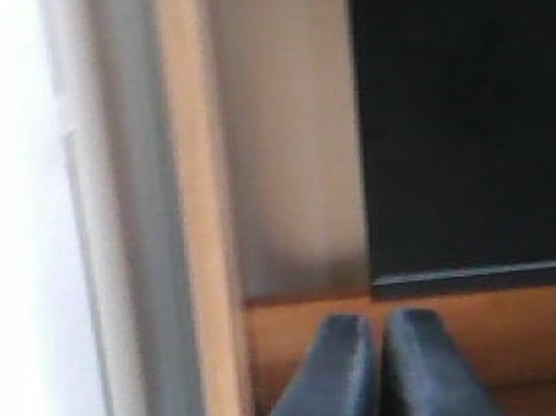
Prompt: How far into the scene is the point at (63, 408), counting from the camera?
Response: 464 mm.

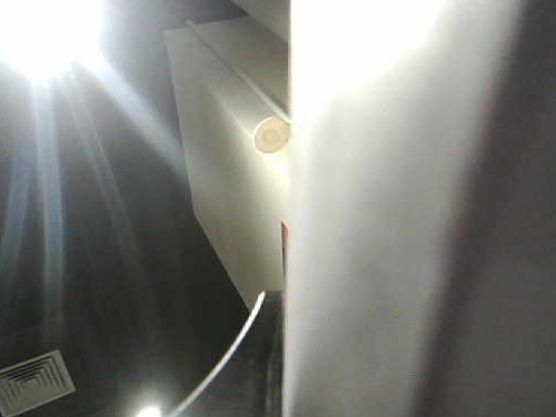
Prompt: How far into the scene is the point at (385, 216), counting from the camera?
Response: 57 mm.

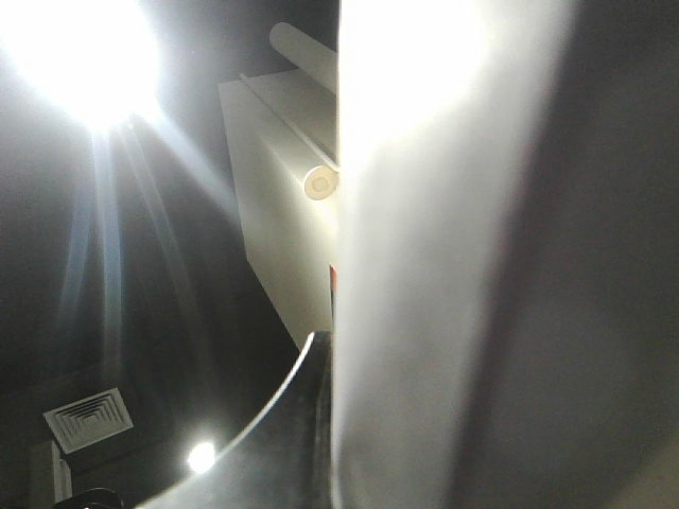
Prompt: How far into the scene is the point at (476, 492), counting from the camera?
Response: 62 mm.

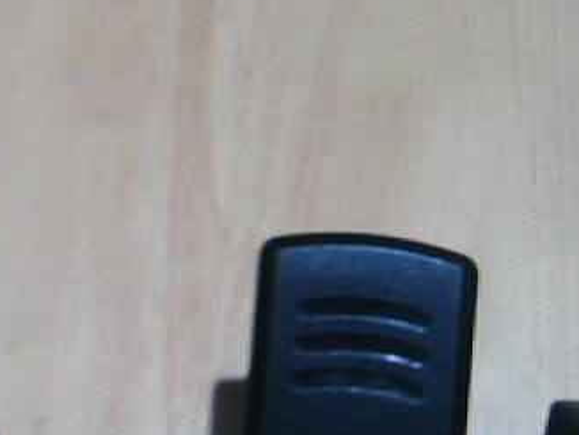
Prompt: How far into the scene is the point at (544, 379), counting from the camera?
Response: 204 mm.

